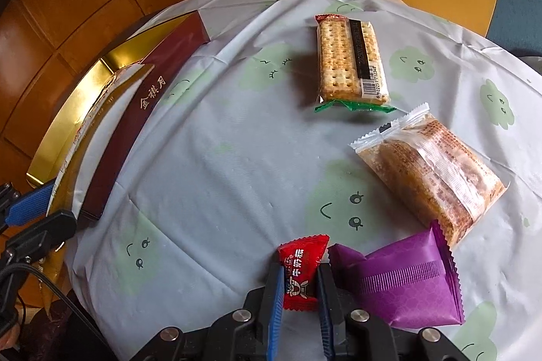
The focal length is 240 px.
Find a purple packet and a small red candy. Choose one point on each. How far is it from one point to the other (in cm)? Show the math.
Purple packet: at (406, 283), depth ≈ 9.0 cm
Small red candy: at (301, 255), depth ≈ 11.8 cm
Difference across the image ≈ 4.5 cm
Depth difference = 11.8 − 9.0 = 2.8 cm
Distance = √(difference across the image² + depth difference²) = √(4.5² + 2.8²) = 5.3 cm
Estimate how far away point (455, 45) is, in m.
0.180
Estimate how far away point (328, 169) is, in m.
0.145
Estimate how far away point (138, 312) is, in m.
0.125
